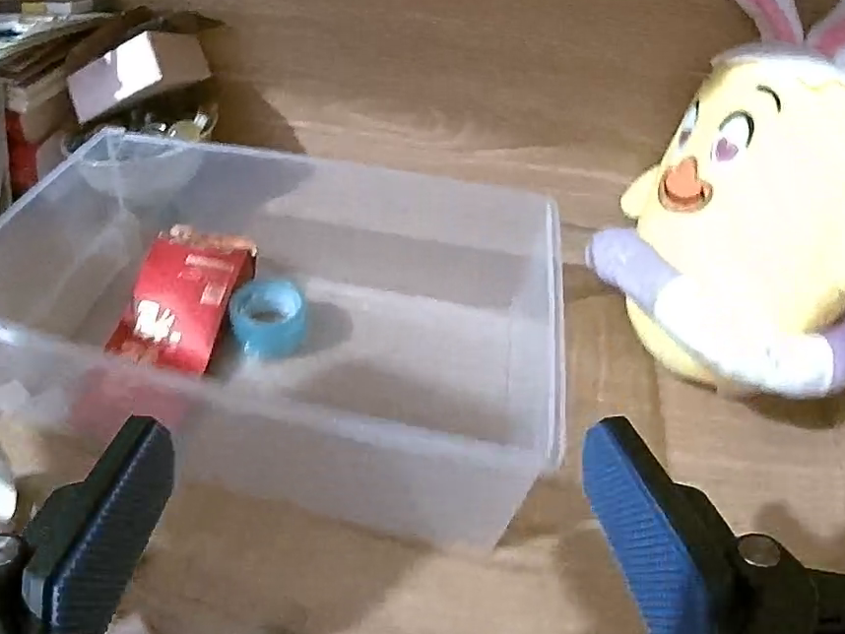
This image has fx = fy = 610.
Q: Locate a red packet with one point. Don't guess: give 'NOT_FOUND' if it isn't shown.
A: (179, 305)
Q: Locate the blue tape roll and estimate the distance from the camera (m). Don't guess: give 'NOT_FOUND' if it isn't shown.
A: (270, 317), 0.311 m
